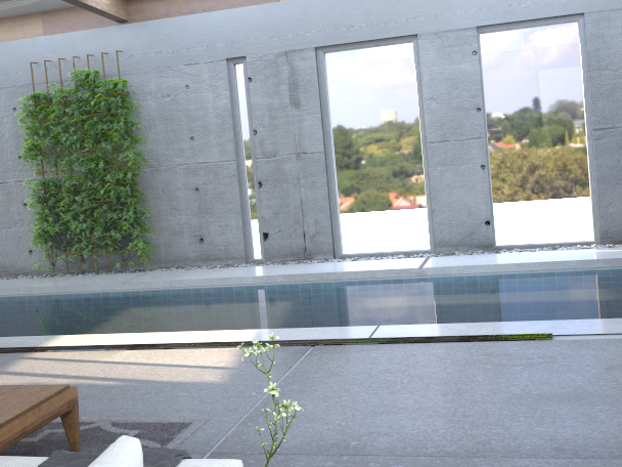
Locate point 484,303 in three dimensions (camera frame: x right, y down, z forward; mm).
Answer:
(1450, 585, 7750)

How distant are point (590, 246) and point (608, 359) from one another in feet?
15.3

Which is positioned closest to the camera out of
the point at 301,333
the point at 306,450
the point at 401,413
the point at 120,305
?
the point at 306,450

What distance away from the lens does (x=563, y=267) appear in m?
9.16

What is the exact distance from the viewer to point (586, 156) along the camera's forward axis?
9.99 meters

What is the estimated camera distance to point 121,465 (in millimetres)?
2424

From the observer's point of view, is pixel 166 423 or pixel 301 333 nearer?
pixel 166 423

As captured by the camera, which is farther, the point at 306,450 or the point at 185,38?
the point at 185,38

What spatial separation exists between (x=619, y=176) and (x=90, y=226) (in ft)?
20.3

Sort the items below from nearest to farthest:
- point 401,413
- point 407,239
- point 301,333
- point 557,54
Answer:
1. point 401,413
2. point 301,333
3. point 557,54
4. point 407,239

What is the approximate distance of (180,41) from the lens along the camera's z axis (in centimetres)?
1085

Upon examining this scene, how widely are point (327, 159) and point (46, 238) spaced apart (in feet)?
12.4

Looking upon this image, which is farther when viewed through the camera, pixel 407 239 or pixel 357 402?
pixel 407 239

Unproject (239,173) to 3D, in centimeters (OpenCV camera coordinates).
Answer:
(-86, -72, 1090)

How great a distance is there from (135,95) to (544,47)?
4.84 m

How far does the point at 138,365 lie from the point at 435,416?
245cm

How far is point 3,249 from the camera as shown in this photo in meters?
11.8

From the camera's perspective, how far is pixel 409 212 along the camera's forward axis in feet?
34.5

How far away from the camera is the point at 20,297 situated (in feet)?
34.1

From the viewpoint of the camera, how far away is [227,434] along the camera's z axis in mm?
4677

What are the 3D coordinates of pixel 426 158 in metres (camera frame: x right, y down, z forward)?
(1.30, -0.85, 10.35)

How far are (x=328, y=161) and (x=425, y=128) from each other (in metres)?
1.17

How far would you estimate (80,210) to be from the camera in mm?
11193
